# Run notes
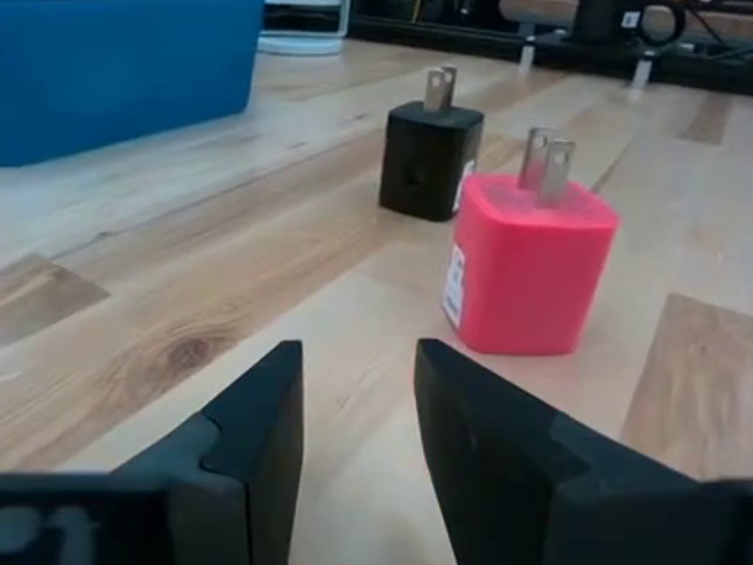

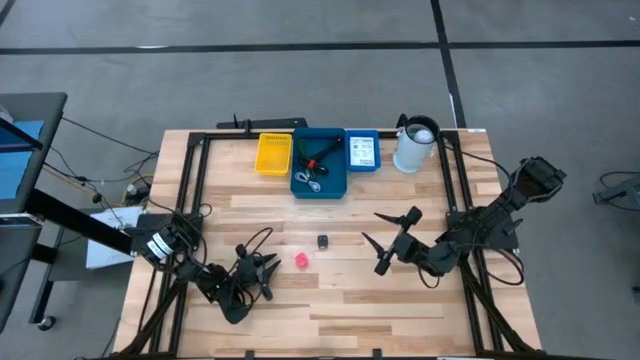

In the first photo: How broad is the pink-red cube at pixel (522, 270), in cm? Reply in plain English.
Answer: roughly 4cm
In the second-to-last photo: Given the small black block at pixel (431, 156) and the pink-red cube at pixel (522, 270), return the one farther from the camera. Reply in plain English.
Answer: That would be the small black block.
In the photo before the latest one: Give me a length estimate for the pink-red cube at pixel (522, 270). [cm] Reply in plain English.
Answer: It measures roughly 6cm.
